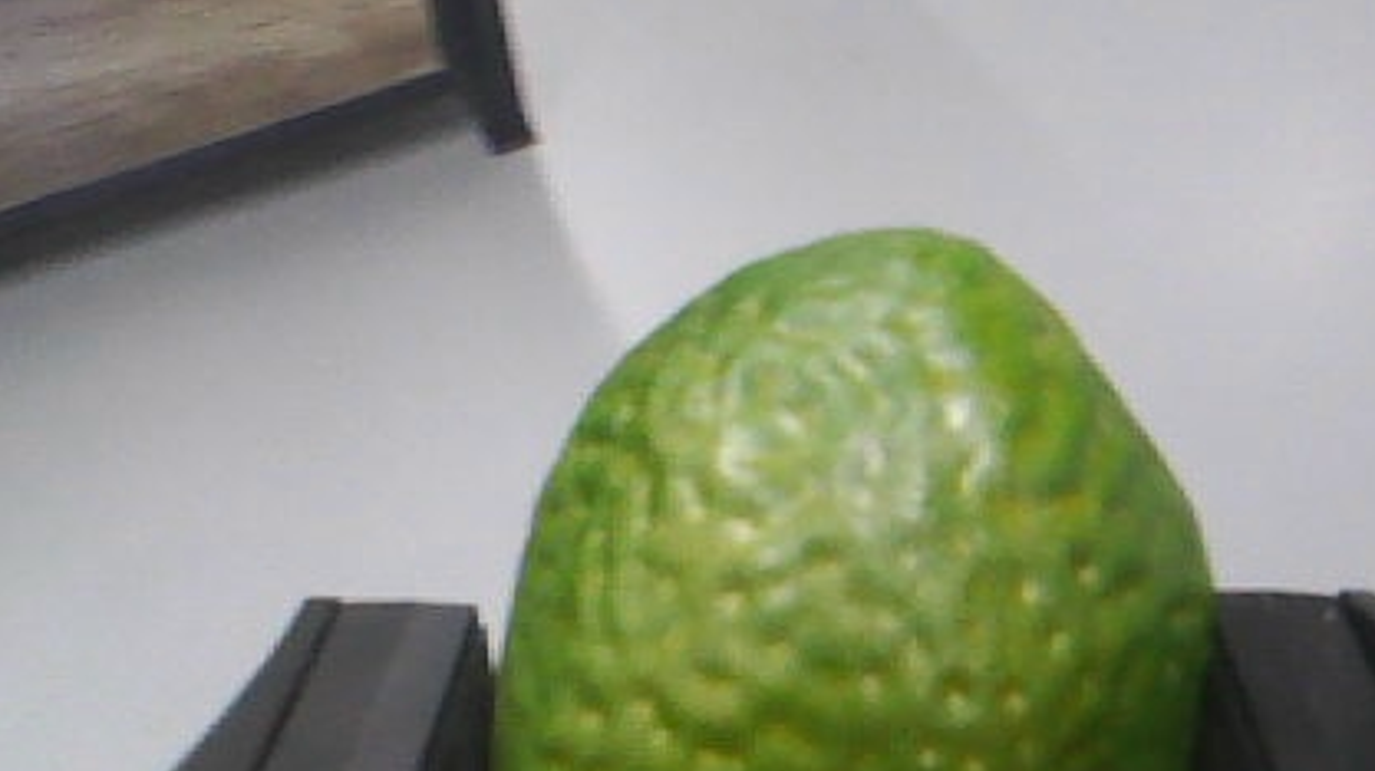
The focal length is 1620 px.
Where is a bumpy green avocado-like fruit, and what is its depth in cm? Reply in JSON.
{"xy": [862, 614], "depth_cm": 9.9}
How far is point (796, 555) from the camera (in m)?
0.100
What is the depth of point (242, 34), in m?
1.465
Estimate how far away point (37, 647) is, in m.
1.303
